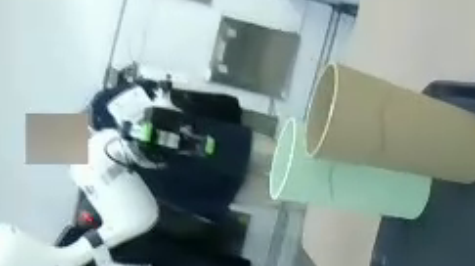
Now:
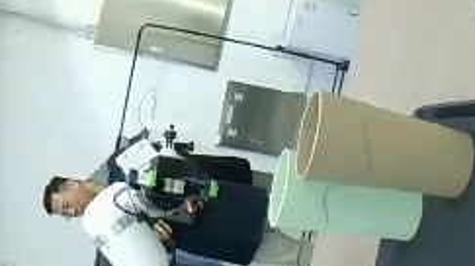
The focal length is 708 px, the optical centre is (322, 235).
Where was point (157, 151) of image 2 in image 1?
[151, 100]
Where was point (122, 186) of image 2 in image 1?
[113, 135]
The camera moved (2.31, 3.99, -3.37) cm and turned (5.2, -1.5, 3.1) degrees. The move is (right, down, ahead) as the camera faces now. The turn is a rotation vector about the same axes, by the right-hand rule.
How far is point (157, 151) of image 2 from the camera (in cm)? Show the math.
Same point in image 1: (151, 100)
Lens distortion: too large to triangulate
Depth by eye: about 110.4 cm
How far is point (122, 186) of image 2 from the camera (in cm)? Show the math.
Same point in image 1: (113, 135)
Lens distortion: too large to triangulate
Depth by eye: about 113.1 cm
